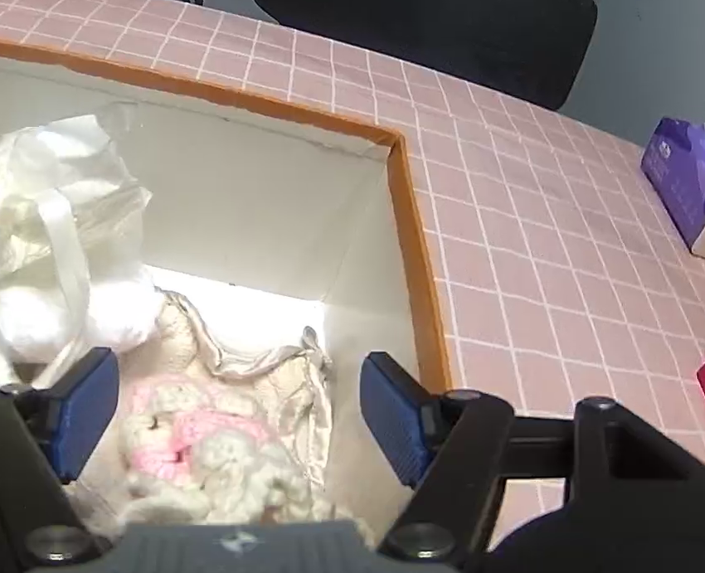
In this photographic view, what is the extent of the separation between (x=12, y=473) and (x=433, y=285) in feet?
0.508

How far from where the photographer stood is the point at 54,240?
0.175 metres

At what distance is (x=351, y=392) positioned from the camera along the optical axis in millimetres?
259

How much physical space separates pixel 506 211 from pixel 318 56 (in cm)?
23.4

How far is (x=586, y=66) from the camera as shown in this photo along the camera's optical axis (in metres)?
0.971

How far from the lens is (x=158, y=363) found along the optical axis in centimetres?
25.7

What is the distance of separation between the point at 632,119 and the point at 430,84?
411 mm

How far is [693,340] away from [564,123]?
309 mm

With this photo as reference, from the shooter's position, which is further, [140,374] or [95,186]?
[140,374]

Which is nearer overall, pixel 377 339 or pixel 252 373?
pixel 377 339

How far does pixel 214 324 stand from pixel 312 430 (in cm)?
7.4

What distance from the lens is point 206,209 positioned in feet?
0.943

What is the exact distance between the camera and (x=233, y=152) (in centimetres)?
26.5

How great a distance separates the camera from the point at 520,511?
0.952ft

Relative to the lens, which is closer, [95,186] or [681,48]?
[95,186]

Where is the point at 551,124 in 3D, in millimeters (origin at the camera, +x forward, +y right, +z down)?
(638, 221, -168)

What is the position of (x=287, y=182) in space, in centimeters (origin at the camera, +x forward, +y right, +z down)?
(27.8, -2.9, -4.7)

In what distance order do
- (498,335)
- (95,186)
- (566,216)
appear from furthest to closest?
(566,216)
(498,335)
(95,186)

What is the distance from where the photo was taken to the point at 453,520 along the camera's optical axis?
6.7 cm

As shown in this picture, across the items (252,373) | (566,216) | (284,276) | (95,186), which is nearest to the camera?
(95,186)

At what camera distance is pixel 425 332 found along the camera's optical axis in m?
0.198

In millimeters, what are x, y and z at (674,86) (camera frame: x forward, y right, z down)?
(735, 450, -251)

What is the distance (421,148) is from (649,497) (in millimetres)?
455
